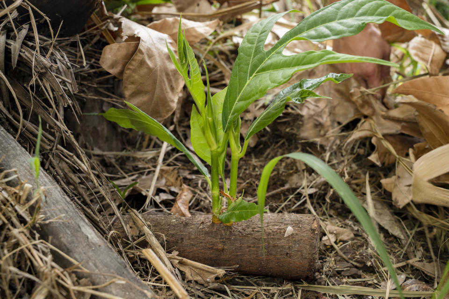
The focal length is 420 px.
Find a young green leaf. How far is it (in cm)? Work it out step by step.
Pixel: (149, 129)
Edges: (109, 108), (208, 174)
Apparent span = √((208 - 109)² + (174 - 108)²) = 119 px
Actual span ≈ 11.4 cm
Distance from the camera = focal length · actual span / apparent span = 420 · 11.4 / 119 = 40.2 cm
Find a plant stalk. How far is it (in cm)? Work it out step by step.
Pixel: (215, 186)
Edges: (214, 150), (216, 222)
Apparent span = √((216 - 214)² + (222 - 150)²) = 72 px
Actual span ≈ 6.7 cm
Distance from the camera = focal length · actual span / apparent span = 420 · 6.7 / 72 = 39.1 cm
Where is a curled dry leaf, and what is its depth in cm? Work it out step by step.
Pixel: (150, 63)
Edges: (137, 105), (163, 20)
Apparent span = √((163 - 137)² + (105 - 20)²) = 89 px
Actual span ≈ 9.4 cm
Distance from the camera = focal length · actual span / apparent span = 420 · 9.4 / 89 = 44.4 cm
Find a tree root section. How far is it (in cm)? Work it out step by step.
Pixel: (242, 243)
Edges: (112, 229), (317, 251)
Apparent span = √((317 - 112)² + (251 - 229)²) = 206 px
Actual span ≈ 19.2 cm
Distance from the camera = focal length · actual span / apparent span = 420 · 19.2 / 206 = 39.1 cm
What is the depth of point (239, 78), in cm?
36.0
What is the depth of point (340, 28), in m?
0.33
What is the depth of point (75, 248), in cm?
31.4
